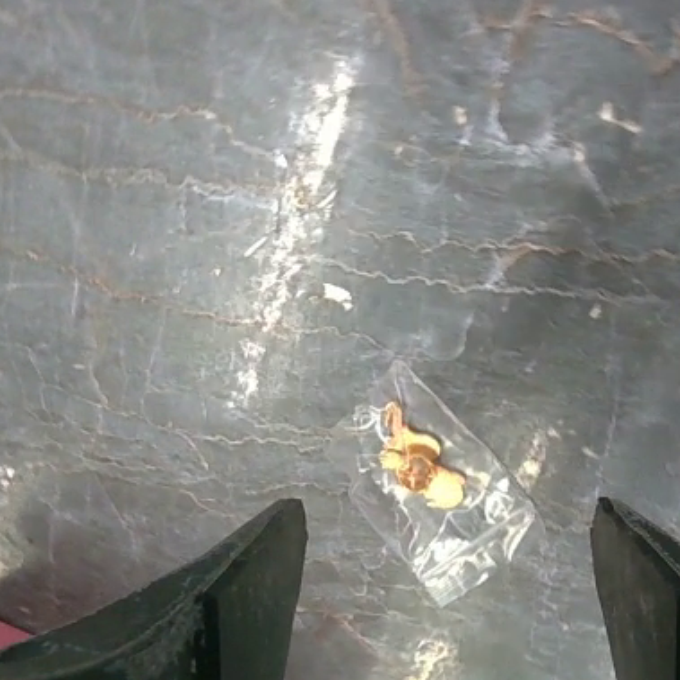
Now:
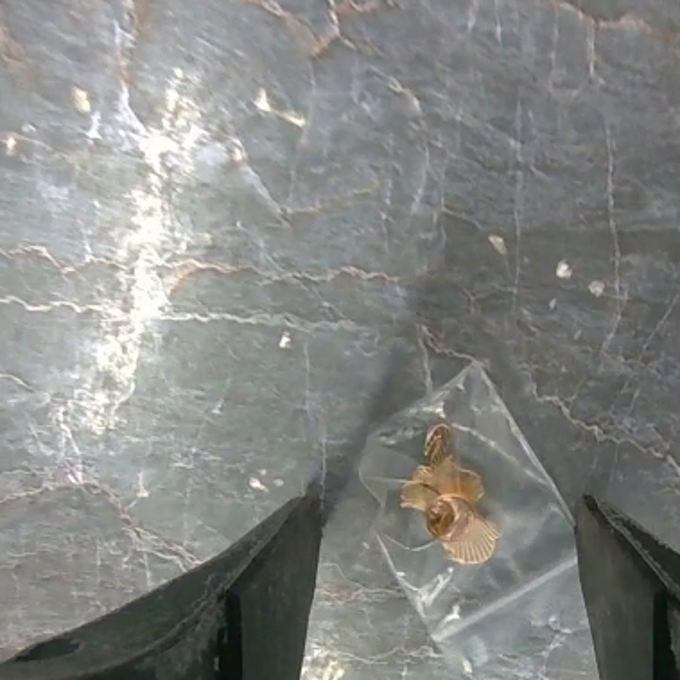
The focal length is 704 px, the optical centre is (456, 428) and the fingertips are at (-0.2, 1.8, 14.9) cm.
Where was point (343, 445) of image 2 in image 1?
[633, 402]
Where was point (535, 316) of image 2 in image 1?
out of view
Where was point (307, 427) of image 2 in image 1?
[604, 386]
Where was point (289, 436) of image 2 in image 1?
[587, 393]
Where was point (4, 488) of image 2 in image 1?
[344, 428]
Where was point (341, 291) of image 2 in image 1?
[651, 270]
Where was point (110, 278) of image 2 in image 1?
[458, 258]
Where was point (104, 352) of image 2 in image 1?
[444, 318]
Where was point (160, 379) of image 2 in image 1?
[486, 341]
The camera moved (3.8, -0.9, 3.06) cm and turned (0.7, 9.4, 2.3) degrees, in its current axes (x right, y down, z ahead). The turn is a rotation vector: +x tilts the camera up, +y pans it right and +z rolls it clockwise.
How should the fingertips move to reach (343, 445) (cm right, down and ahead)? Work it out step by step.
Same point in image 1: (633, 402)
Lens distortion: small
Corrected for the turn = (633, 402) rotated by (-0.7, -9.4, -2.3) degrees = (513, 407)
Shift in x = 513 - 343 = 170 px
Pixels from centre = 513 - 456 = 57 px
Depth = (focal length * move right - pixels from centre * move ahead) / shift = (704 * 3.8 - 57 * 3.06) / 170 = (2675.2 - 174.42) / 170 = 2500.78 / 170 = 14.7 cm
Right of the camera = (x - centre x) * depth / focal length = (343 - 456) * 14.7 / 704 = -2.4 cm
Down from the camera = (y - centre y) * depth / focal length = (445 - 428) * 14.7 / 704 = 0.4 cm
From the fingertips = (right, down, depth) - fingertips = (-2.4, 0.4, 14.7) - (-0.2, 1.8, 14.9) = (-2.2, -1.4, -0.2) cm
Is that point where the fingertips would close? maybe
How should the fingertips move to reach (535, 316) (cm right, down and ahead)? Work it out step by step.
Same point in image 1: out of view, so can't triangulate
Depth ~ 13.5 cm
Right of the camera = (x - centre x) * depth / focal length = (535 - 456) * 13.5 / 704 = 1.5 cm
Down from the camera = (y - centre y) * depth / focal length = (316 - 428) * 13.5 / 704 = -2.1 cm
From the fingertips = (right, down, depth) - fingertips = (1.5, -2.1, 13.5) - (-0.2, 1.8, 14.9) = (1.7, -3.9, -1.4) cm
Is that point where the fingertips would close? no
